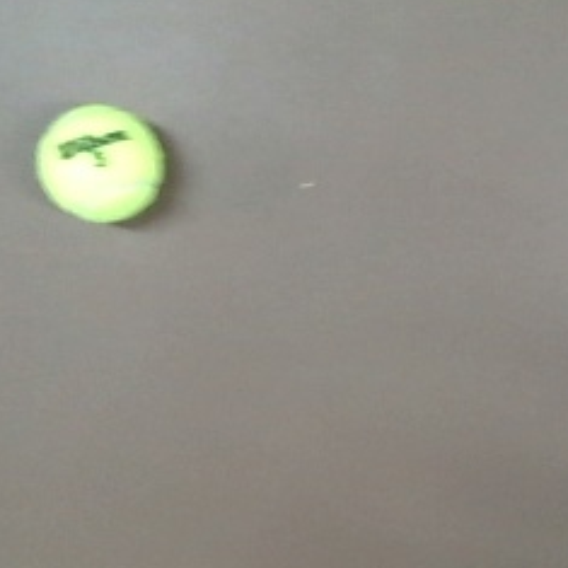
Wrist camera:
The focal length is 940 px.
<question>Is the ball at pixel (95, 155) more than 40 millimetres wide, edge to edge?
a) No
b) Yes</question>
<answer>b</answer>
